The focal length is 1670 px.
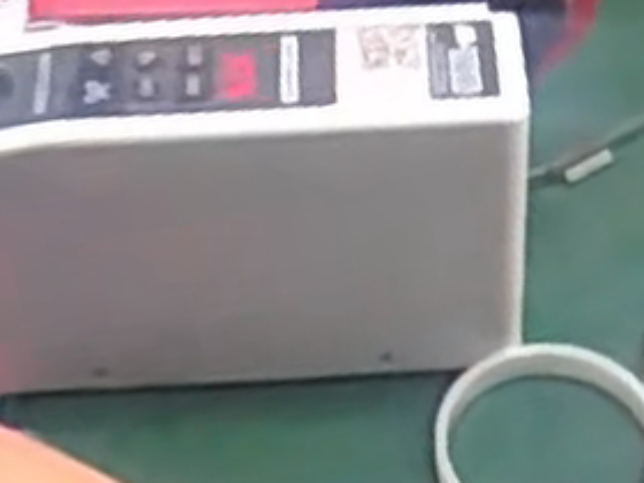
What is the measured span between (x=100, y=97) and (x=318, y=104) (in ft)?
0.237

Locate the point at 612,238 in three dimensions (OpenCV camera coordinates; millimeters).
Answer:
(118, -1, 678)

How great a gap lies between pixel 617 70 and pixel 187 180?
209 millimetres

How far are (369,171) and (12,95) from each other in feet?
0.421

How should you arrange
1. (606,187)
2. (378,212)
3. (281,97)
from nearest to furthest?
(281,97) < (378,212) < (606,187)

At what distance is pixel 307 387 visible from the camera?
641mm

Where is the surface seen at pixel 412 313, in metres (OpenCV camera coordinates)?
(0.034, 0.027, 0.627)

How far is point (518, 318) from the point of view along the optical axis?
0.624 meters

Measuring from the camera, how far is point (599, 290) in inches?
26.02

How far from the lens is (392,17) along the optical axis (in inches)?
22.34

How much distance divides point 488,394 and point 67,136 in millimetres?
196

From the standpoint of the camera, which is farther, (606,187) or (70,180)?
(606,187)

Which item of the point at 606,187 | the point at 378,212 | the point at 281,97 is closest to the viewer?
the point at 281,97

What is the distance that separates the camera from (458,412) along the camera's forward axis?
2.086 feet

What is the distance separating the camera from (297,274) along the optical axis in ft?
2.068

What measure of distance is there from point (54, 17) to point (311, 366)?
0.549 feet

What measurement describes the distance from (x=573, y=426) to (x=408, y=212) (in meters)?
0.101

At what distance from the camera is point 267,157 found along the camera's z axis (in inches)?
23.51

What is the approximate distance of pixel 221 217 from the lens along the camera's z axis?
621 millimetres

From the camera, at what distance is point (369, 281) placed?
2.046 ft

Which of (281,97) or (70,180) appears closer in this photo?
(281,97)

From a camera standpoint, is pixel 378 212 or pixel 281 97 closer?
pixel 281 97

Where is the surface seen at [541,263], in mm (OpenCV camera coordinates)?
(88, 9, 671)
